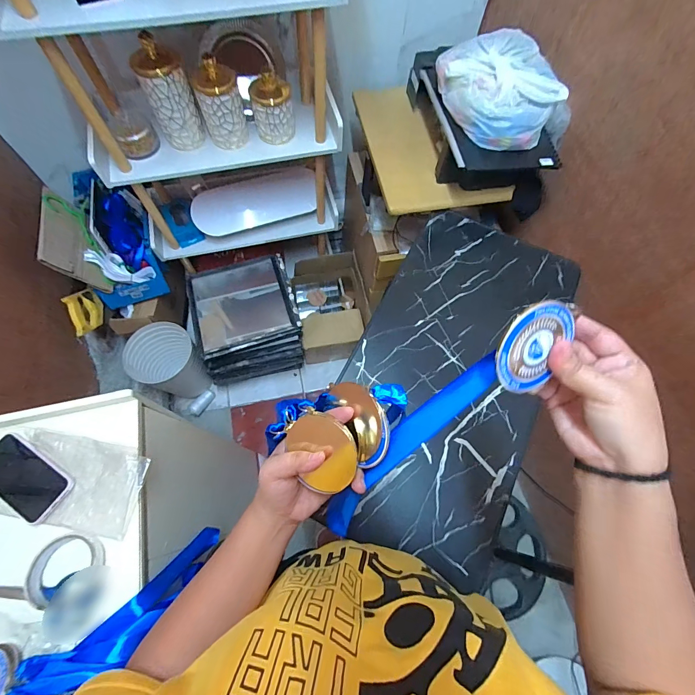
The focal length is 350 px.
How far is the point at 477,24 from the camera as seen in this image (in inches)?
40.25

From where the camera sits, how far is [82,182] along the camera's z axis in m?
1.225

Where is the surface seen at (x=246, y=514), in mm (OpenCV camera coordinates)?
(-104, 172, 361)

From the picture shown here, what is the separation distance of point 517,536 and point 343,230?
140.4 cm

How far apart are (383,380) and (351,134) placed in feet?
3.148

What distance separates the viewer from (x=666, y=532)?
0.860 ft

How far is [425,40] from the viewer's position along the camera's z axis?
1.052 metres

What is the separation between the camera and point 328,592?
28.8cm

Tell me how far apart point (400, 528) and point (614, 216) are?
0.792 m

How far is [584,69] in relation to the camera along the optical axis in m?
0.759

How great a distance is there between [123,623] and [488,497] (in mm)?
608

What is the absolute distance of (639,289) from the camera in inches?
29.06

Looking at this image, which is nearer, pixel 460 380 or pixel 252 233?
pixel 460 380

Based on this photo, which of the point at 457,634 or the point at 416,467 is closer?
the point at 457,634

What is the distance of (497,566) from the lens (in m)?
1.229

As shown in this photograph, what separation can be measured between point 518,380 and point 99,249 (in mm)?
1319

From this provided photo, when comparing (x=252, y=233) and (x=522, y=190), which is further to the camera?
(x=252, y=233)

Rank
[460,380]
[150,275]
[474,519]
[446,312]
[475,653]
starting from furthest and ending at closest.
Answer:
[150,275] → [446,312] → [474,519] → [460,380] → [475,653]

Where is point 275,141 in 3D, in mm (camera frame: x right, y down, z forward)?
(-195, -559, 950)

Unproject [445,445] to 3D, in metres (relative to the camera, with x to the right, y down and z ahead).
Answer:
(0.194, 0.194, 0.700)

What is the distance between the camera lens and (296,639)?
238 mm

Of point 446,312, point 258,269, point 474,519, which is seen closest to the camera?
point 474,519

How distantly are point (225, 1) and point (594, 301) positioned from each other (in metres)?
1.071
